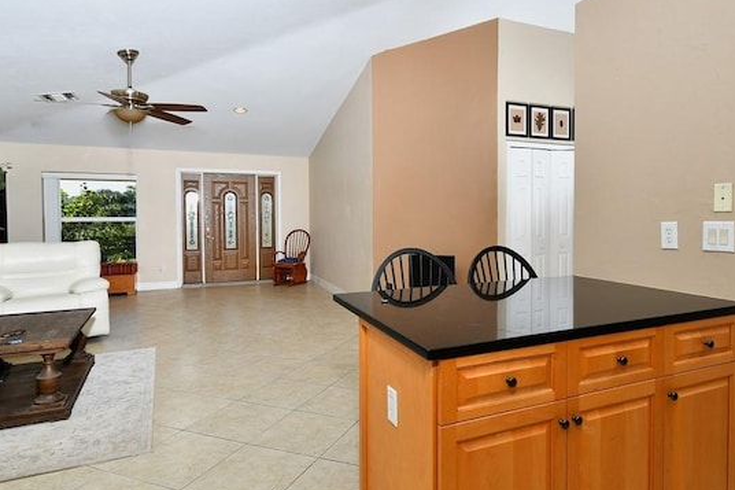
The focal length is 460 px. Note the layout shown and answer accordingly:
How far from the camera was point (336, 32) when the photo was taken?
4874mm

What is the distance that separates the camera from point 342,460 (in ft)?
7.30

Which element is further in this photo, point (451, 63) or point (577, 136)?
point (451, 63)

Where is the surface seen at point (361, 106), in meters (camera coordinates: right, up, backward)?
(-0.09, 1.77, -5.99)

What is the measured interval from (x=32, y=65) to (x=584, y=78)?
15.7ft

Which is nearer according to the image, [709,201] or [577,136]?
[709,201]

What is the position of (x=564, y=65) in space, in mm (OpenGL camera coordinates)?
(2170, 1984, -5297)

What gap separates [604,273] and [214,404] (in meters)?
2.39

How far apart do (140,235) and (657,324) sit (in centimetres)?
778

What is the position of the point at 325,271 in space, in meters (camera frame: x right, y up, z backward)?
(-0.72, -0.45, -7.84)

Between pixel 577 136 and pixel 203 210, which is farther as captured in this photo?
pixel 203 210

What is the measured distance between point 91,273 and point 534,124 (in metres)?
5.04

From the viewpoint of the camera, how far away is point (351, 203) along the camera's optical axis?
21.1 feet

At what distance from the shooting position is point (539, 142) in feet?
17.1

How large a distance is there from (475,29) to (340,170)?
2.67 m

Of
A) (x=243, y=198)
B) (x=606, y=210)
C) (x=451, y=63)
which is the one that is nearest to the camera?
(x=606, y=210)

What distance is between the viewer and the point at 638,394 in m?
1.47

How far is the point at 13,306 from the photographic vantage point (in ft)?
12.9

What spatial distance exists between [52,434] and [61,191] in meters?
6.08

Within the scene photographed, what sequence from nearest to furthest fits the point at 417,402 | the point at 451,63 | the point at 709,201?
the point at 417,402 < the point at 709,201 < the point at 451,63

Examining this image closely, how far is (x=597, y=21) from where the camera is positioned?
7.73 feet

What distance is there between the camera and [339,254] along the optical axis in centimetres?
708

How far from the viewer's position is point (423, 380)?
47.0 inches
